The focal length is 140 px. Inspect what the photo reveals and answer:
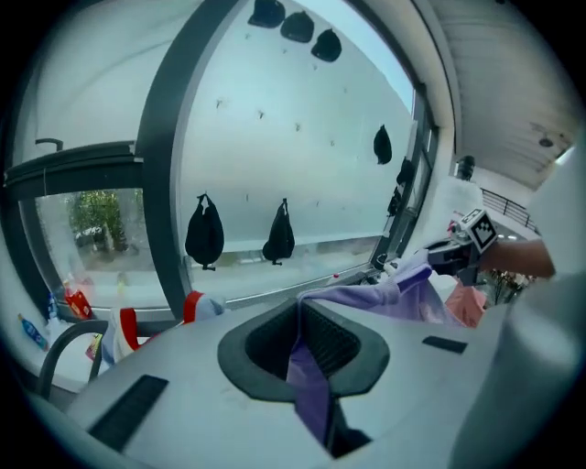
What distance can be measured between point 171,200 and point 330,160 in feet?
2.140

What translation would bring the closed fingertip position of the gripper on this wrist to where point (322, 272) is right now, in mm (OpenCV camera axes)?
(204, 255, 912)

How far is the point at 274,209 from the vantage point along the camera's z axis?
0.570 metres

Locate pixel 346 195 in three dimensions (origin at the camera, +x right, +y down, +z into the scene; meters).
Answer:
(0.302, -0.216, 0.767)

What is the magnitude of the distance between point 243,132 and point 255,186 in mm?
196

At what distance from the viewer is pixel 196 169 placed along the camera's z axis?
0.364m

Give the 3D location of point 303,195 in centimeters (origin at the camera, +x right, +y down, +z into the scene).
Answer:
(3.8, -16.8, 61.8)

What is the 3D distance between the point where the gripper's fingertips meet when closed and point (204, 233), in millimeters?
440

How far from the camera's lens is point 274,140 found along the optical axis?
45.1 centimetres

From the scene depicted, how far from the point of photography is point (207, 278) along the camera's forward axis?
1.807ft

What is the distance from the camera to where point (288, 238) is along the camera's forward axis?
1.980ft

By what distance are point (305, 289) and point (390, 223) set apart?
1080 mm

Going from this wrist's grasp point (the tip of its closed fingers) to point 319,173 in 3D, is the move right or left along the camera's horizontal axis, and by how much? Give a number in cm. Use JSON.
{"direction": "right", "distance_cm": 10.4}

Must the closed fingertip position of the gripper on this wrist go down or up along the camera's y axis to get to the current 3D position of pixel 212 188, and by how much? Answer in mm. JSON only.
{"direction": "up", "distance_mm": 203}

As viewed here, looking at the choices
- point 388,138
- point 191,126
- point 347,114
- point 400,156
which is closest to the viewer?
point 191,126

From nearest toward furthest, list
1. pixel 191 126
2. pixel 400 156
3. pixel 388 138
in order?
pixel 191 126 → pixel 388 138 → pixel 400 156

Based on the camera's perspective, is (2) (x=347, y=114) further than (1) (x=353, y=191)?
No

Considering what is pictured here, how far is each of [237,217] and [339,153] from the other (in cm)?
56.7

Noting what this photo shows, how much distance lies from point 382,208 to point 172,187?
133.8 cm

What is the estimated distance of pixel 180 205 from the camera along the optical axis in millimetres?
373

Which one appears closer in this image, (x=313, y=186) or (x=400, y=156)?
(x=313, y=186)

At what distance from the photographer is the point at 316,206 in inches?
26.94

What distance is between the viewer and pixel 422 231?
1.613 m

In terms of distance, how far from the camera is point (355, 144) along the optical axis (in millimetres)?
644

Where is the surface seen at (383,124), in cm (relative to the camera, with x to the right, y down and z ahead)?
(58.8, -72.4, 68.5)

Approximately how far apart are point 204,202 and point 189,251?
170 mm

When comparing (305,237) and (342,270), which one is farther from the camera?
(342,270)
